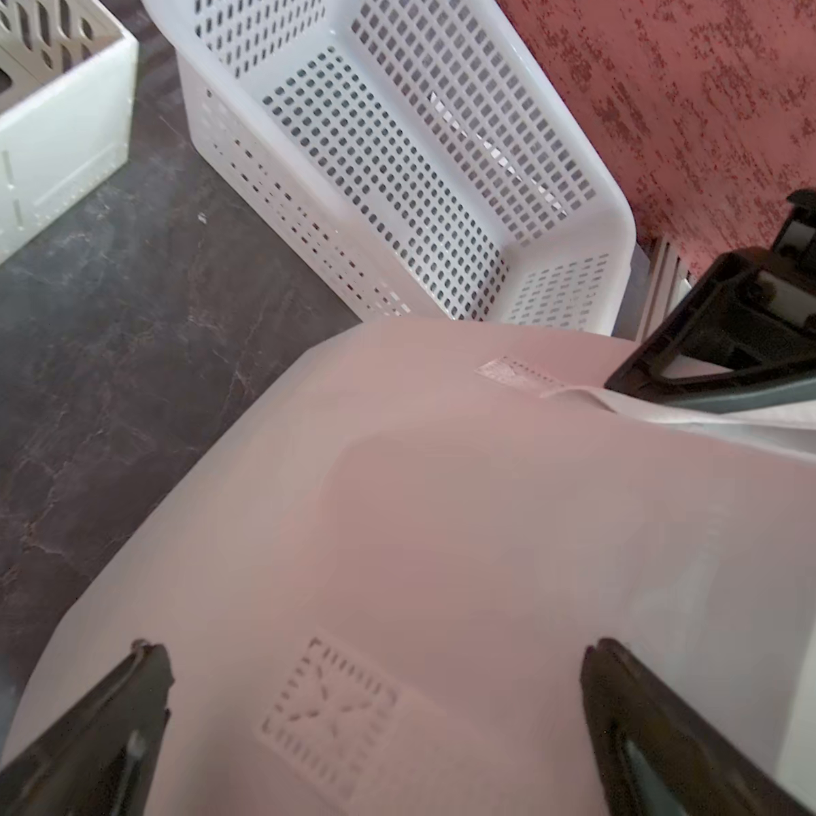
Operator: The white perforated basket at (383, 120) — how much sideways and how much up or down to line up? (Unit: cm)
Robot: Right by 0.7 cm, up by 11.5 cm
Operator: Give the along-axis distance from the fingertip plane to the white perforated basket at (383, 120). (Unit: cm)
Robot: 40.9 cm
